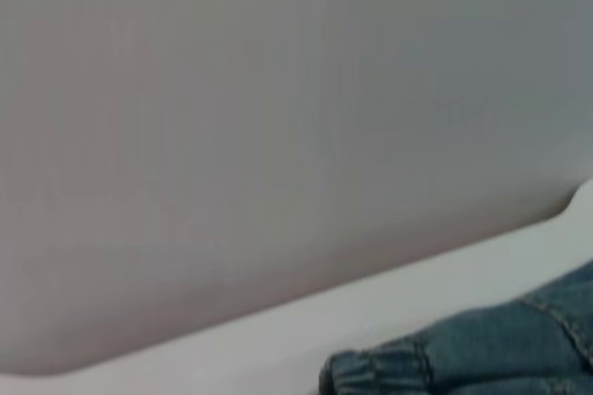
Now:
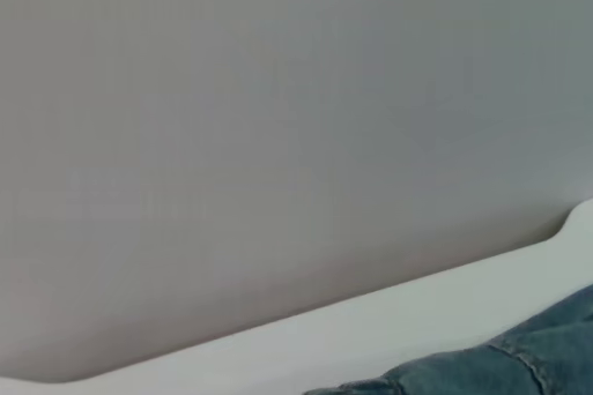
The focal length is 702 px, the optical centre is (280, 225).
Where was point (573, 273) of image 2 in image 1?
[584, 248]
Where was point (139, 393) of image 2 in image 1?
[141, 379]
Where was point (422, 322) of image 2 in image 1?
[431, 301]
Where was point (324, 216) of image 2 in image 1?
[326, 194]
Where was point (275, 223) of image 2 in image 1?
[277, 201]
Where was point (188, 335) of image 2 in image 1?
[191, 322]
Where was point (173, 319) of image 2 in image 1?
[175, 304]
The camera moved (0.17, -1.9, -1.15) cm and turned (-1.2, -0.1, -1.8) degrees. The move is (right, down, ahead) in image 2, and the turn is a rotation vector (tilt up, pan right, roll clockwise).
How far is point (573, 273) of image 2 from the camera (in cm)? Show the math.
In image 1: (584, 248)
Lens distortion: small
Without the rotation = (584, 248) rotated by (1.2, 0.1, 1.8) degrees = (585, 243)
Shift in y = 243 - 273 = -30 px
Pixels from centre = 243 - 225 = 18 px
Depth = (focal length * move down - pixels from centre * move ahead) / shift = (702 * (-1.9) - 18 * (-1.15)) / (-30) = (-1333.8 - (-20.7)) / (-30) = -1313.1 / (-30) = 43.8 cm
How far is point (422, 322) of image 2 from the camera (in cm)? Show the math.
In image 1: (431, 301)
Lens distortion: small
Without the rotation = (431, 301) rotated by (1.2, 0.1, 1.8) degrees = (430, 291)
Shift in y = 291 - 322 = -31 px
Pixels from centre = 291 - 225 = 66 px
Depth = (focal length * move down - pixels from centre * move ahead) / shift = (702 * (-1.9) - 66 * (-1.15)) / (-31) = (-1333.8 - (-75.9)) / (-31) = -1257.9 / (-31) = 40.6 cm
